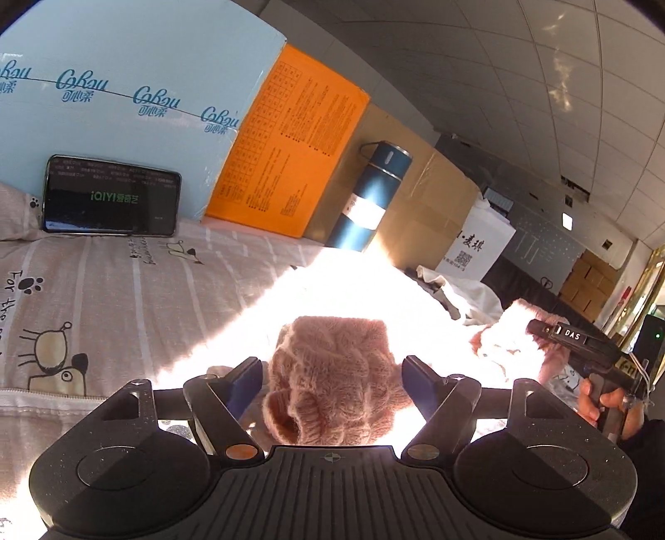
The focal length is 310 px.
Tell me the distance from the camera to the light blue board near (x=124, y=83).
19.5 centimetres.
Which of the blue flask near (x=369, y=199) and the phone near (x=110, y=202) is at the front, depth-wise?
The phone.
Can you estimate how far the phone near (x=110, y=202) is from the blue flask near (x=369, y=199)?
37.8 centimetres.
Identify the one closer to the camera: point (x=558, y=199) or the orange board near (x=290, y=141).
The orange board near (x=290, y=141).
